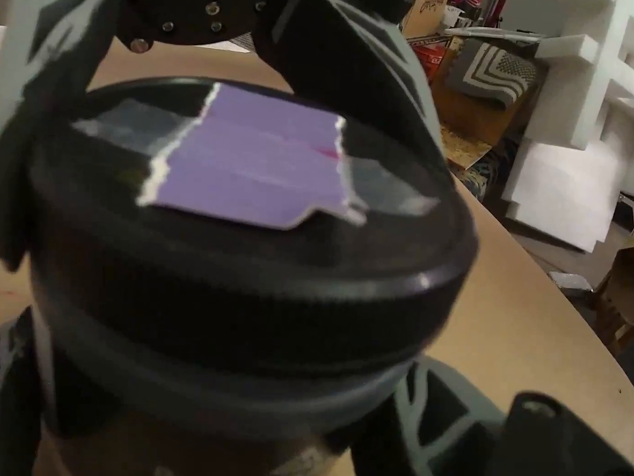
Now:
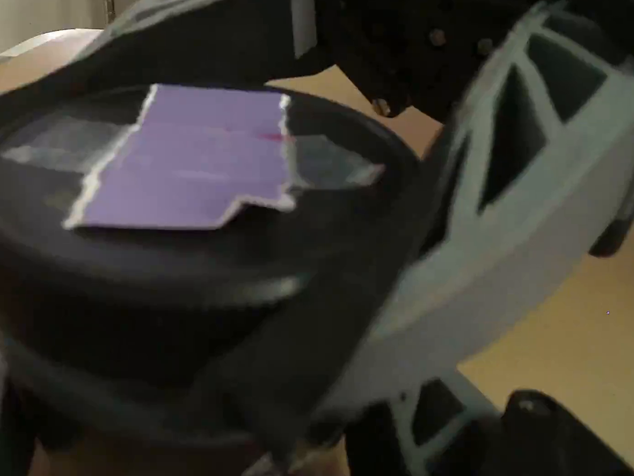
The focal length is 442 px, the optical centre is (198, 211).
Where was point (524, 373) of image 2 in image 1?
hidden
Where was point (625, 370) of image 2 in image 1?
hidden
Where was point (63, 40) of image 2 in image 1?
out of view
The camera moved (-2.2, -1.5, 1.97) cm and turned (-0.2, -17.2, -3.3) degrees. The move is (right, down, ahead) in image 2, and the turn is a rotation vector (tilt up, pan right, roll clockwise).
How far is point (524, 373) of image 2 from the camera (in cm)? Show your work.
Same point in image 1: hidden, so can't triangulate
Depth by eye ≈ 12.6 cm
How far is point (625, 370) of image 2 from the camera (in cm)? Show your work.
Same point in image 1: hidden, so can't triangulate
Depth by eye ≈ 12.4 cm
